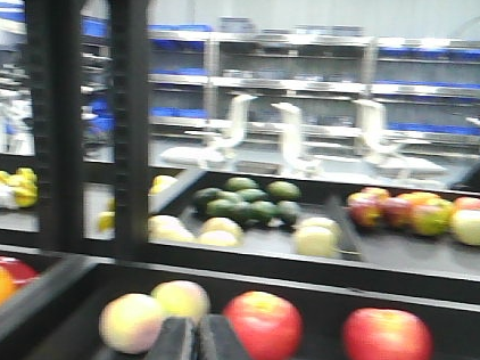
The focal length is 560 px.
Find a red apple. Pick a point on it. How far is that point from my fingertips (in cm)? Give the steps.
Where the fingertips would meet: pixel (195, 359), depth ~ 12.0 cm
Red apple: pixel (388, 342), depth ~ 66.0 cm
Ahead = object depth - fingertip depth = 66.0 - 12.0 = 54.0 cm
Right of the fingertips ~ 22.5 cm
Down from the fingertips ~ 11.4 cm
Distance = sqrt(ahead**2 + right**2 + down**2) = sqrt(54.0**2 + 22.5**2 + 11.4**2) = 59.6 cm
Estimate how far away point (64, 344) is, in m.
0.735
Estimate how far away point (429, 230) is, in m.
1.296
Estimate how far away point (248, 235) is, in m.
1.258
